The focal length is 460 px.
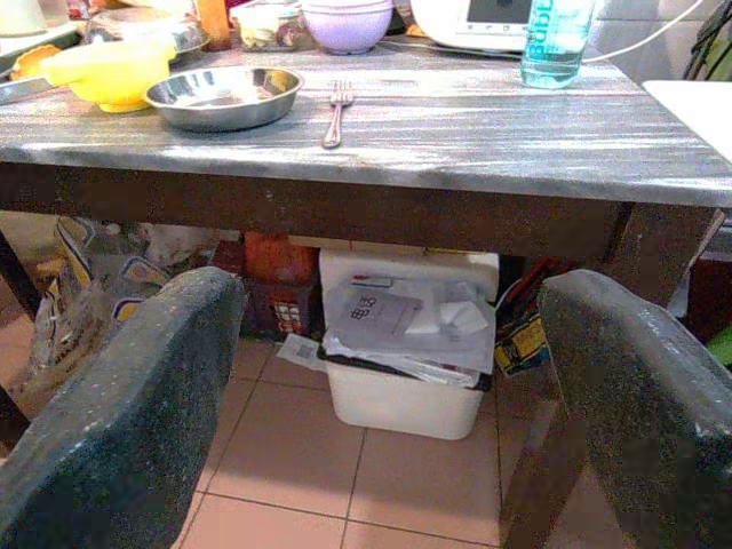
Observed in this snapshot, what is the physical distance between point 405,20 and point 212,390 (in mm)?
933

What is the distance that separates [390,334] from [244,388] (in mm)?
427

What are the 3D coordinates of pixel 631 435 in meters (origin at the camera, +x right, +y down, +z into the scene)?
(0.040, 0.025, 0.069)

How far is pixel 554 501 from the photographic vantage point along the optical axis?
2.131ft

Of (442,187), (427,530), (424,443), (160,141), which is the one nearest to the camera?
(442,187)

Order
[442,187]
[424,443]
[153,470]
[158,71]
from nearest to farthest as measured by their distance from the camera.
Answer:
[153,470] < [442,187] < [158,71] < [424,443]

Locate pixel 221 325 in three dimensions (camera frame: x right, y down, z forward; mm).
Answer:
(-27, 11, 87)

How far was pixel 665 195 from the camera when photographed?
13.39 inches

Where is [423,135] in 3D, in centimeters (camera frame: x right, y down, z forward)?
(5.3, -12.0, 42.3)

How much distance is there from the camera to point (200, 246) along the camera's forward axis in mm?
1151

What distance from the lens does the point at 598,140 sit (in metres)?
0.404

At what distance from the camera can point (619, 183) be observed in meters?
0.341

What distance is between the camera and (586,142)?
15.81 inches

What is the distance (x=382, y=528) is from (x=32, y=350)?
92.6 centimetres

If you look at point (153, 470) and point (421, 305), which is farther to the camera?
point (421, 305)

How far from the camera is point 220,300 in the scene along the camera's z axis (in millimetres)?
86

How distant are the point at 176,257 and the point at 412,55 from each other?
0.733 meters

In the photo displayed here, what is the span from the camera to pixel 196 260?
114.7 cm

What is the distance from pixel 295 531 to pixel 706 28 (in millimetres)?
1133

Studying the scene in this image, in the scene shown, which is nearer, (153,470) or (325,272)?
(153,470)

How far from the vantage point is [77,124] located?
475mm

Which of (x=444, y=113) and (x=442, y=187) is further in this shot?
(x=444, y=113)

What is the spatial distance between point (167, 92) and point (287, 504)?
0.731m
